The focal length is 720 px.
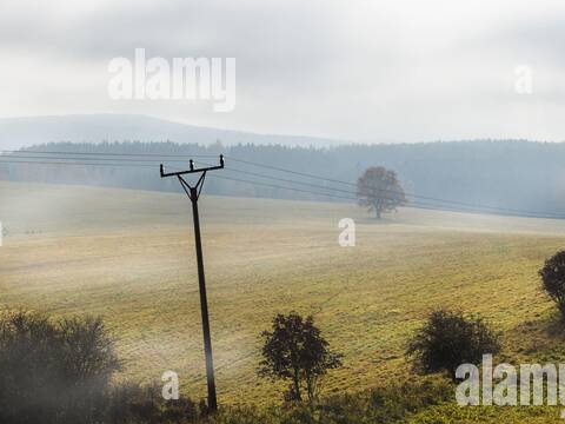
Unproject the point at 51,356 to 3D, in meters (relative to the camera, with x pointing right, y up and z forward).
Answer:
(-10.79, -6.65, 33.11)

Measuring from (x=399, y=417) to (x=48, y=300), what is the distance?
161 feet

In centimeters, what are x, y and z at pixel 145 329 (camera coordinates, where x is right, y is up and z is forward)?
(-1213, -1005, 6301)

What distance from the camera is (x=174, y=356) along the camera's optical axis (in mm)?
53626

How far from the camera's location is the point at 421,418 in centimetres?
3604

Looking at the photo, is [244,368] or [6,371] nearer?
[6,371]

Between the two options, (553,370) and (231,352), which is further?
(231,352)

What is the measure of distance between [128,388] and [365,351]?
2486 centimetres

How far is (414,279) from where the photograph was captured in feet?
277

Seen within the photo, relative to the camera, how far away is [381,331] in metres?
62.3

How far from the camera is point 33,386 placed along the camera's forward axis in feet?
103

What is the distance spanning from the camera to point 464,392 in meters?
40.4

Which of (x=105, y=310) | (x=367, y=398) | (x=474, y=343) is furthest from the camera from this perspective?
(x=105, y=310)

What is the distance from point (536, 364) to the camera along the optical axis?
47.6 metres

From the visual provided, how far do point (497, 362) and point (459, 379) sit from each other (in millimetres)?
6791

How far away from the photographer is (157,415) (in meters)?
34.5

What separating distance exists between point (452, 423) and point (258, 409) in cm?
926

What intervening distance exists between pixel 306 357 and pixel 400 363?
9972mm

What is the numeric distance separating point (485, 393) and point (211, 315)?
115ft

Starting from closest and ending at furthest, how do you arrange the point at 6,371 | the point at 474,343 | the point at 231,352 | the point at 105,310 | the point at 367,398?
1. the point at 6,371
2. the point at 367,398
3. the point at 474,343
4. the point at 231,352
5. the point at 105,310

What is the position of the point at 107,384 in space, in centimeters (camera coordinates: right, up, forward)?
(-839, -809, 3434)

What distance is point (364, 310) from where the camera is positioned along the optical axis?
70790 mm

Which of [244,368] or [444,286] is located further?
[444,286]
